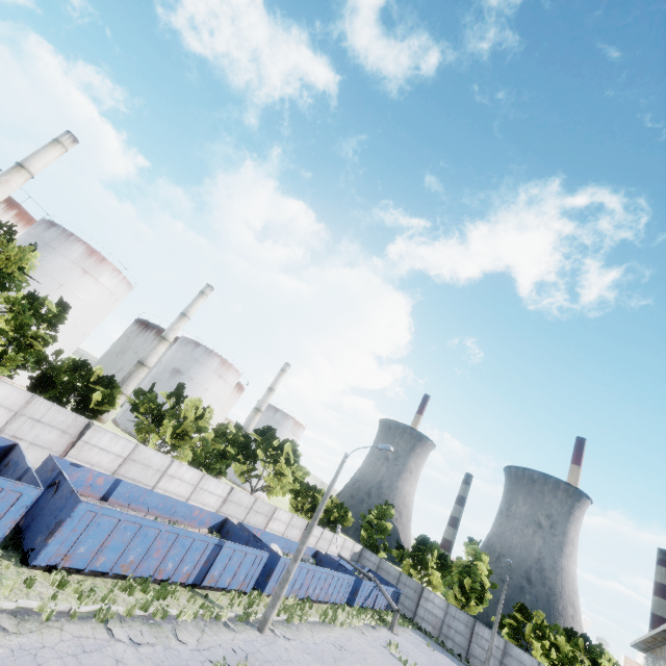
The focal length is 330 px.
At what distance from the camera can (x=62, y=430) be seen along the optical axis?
54.9 ft

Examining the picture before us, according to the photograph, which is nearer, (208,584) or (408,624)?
(208,584)

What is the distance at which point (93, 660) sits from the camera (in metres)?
8.94

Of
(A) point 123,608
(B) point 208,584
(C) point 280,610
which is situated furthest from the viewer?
(C) point 280,610

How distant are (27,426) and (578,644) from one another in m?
51.3

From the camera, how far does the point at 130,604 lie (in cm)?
1211

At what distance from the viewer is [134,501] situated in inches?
636

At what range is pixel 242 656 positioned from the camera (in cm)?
1292

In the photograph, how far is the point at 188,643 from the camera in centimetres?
1182

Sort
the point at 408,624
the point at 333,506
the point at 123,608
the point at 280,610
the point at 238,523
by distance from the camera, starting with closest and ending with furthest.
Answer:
the point at 123,608, the point at 280,610, the point at 238,523, the point at 408,624, the point at 333,506

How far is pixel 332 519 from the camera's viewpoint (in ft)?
137

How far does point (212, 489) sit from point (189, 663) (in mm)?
13868

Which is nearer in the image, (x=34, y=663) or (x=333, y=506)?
(x=34, y=663)

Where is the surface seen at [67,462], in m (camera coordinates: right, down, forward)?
(-11.76, 5.73, 14.73)

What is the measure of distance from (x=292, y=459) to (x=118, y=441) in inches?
719

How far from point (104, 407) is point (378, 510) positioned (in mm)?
39587

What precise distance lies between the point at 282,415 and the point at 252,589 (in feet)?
177

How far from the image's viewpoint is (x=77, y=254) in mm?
40219

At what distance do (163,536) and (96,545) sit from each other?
2.63 metres

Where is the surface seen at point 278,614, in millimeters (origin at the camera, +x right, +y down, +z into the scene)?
(-3007, 15493, 18328)

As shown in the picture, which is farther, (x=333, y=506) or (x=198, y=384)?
(x=198, y=384)

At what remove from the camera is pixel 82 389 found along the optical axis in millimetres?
20500

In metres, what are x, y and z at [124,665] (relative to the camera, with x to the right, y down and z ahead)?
(-5.86, 9.34, 9.36)
